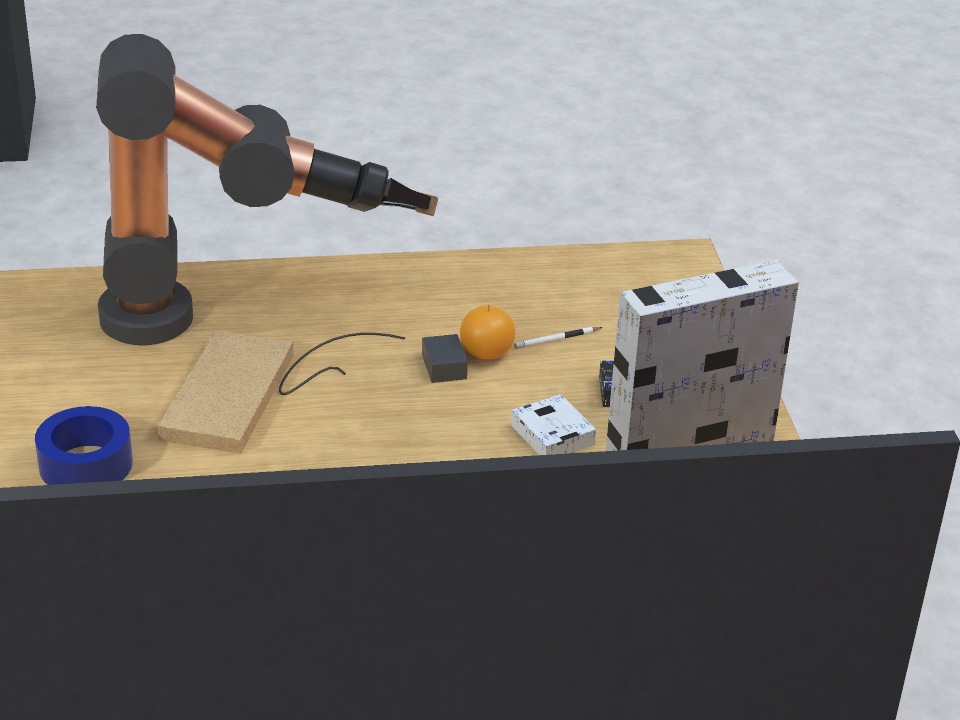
How far is the surface at x=198, y=394 from me, looking through this camera? Round it. Spell it out.
two hundred thirty-seven centimetres
I need the actual distance from the block at x=444, y=358 to the box at x=226, y=391, not the on-screen one. Round it. Spell it out.
twenty-nine centimetres
How far off is the block at x=444, y=358 from whoever took this picture? Round it. Spell it out.
two hundred forty-four centimetres
What is the distance between the camera and the box at x=226, y=391? Round it. Spell it out.
two hundred thirty-seven centimetres
How much farther from the camera is the surface at x=153, y=277 than the surface at x=556, y=695? Round it. Spell it out.
forty-four centimetres
How far off is the pen at x=555, y=337 from whoever took this picture? Round it. Spell it out.
two hundred fifty-three centimetres
Please determine how far apart the pen at x=555, y=337 and the surface at x=763, y=380 are. Round it. Spell it out.
thirty-nine centimetres
Tell me the distance from the viewpoint to the surface at x=434, y=336. Round it. Spell it out.
two hundred forty-eight centimetres
